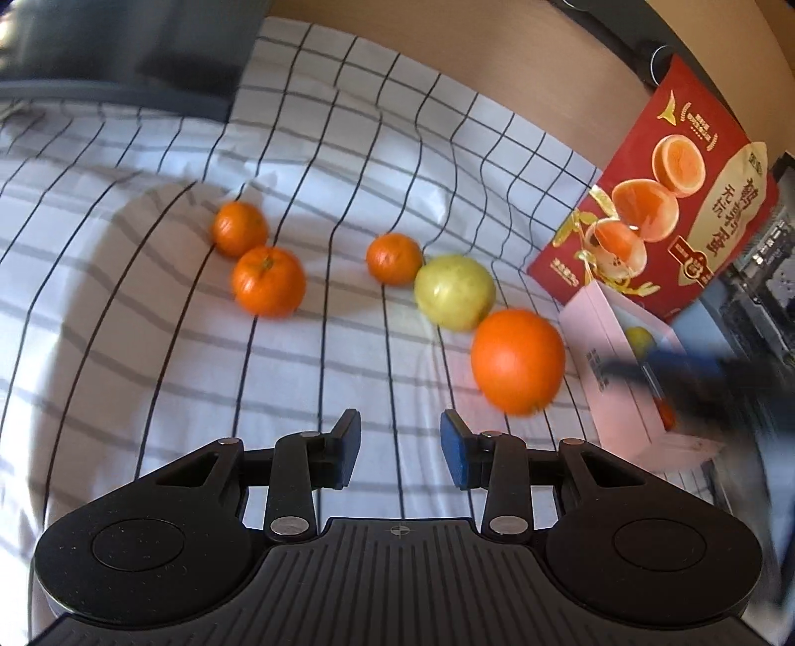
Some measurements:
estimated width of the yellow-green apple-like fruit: 6 centimeters
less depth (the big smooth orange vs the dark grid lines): the big smooth orange
